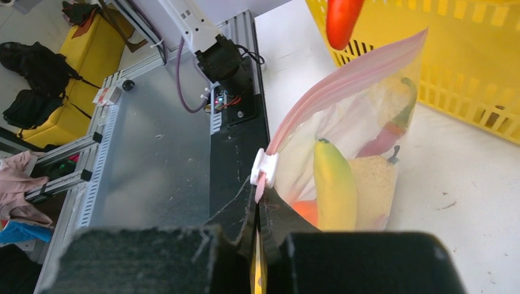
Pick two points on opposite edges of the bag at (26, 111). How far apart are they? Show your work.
Actual span ≈ 31.2 cm
Edge pixels: (13, 125), (44, 95)
Apparent span = √((44 − 13)² + (125 − 95)²) = 43 px
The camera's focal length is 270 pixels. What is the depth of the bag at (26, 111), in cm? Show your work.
Depth = focal length × actual span ÷ apparent span = 270 × 31.2 ÷ 43 = 195.9 cm
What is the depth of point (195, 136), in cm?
60.9
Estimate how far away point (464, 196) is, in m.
0.336
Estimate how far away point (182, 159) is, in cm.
59.2
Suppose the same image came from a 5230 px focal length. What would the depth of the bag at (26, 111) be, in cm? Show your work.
Depth = focal length × actual span ÷ apparent span = 5230 × 31.2 ÷ 43 = 3794.8 cm
